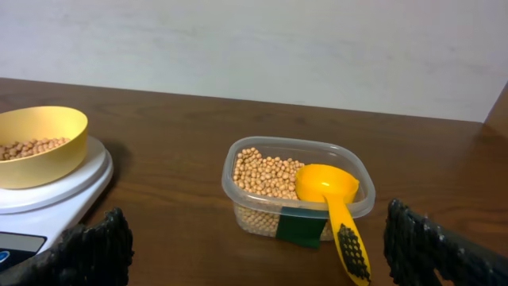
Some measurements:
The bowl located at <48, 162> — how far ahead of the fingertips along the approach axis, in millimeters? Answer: 153 mm
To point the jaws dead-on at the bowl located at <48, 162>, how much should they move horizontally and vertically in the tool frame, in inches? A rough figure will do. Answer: 8 in left; 2 in down
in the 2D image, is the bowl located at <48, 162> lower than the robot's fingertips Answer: no
